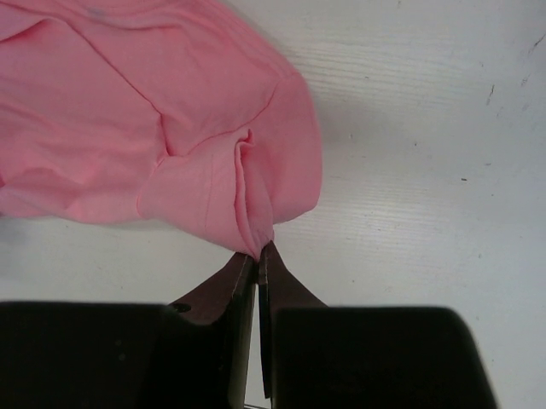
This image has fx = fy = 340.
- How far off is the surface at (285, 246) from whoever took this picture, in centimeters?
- 32.8 cm
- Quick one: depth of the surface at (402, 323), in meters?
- 0.034 m
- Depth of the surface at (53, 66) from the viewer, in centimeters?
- 29.6 cm
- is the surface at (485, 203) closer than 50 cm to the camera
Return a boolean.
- true
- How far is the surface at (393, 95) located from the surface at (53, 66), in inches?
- 11.8 in
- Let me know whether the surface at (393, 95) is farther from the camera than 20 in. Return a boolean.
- false
